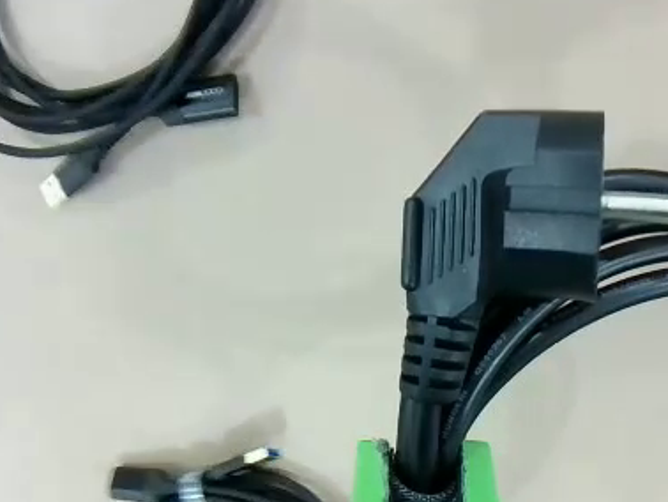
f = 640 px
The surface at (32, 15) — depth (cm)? 25.3 centimeters.
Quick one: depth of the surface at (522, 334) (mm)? 129 millimeters.
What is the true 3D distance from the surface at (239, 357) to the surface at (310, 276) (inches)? 2.1 inches.
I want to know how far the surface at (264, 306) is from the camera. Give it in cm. 28.0 centimeters.
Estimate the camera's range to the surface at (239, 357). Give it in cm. 28.9 centimeters.
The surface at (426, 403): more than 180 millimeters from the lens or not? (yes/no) No.
